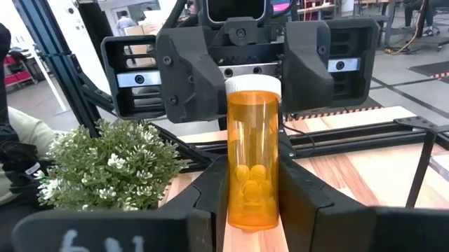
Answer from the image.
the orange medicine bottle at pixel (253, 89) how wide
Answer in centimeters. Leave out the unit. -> 2.1
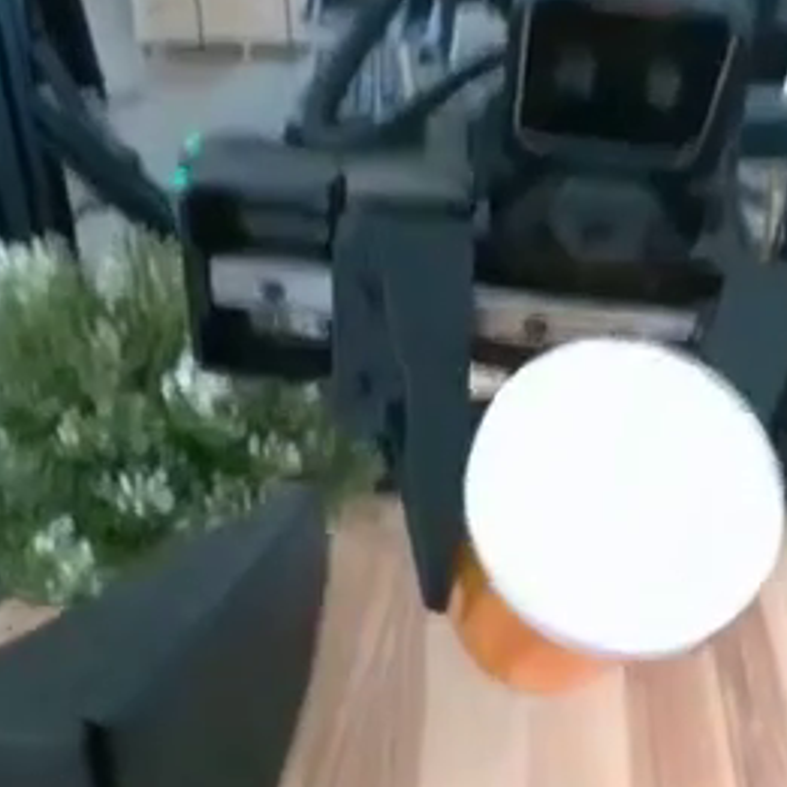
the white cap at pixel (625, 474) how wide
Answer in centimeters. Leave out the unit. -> 4.5
